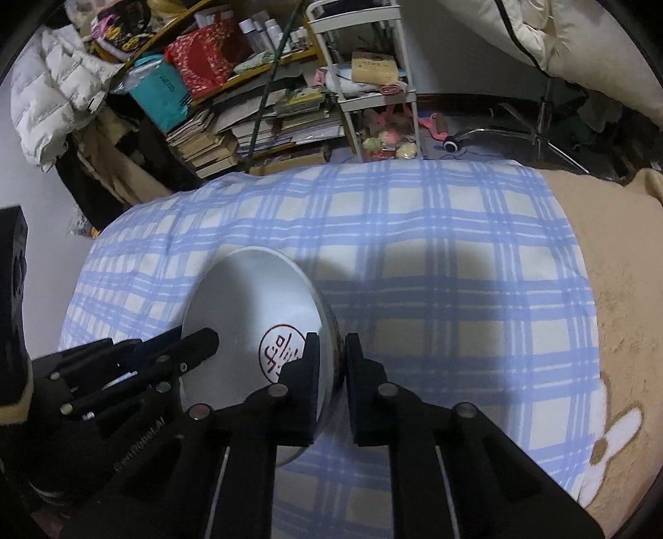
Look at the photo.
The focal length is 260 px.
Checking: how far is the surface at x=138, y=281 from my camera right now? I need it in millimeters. 255 mm
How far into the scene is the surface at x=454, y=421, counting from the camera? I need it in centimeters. 6.1 cm
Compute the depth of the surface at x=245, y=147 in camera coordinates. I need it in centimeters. 85.6 cm
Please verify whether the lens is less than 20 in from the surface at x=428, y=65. no
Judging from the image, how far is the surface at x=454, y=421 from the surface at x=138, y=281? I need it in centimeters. 34.1 cm
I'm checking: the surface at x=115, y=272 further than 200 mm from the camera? yes
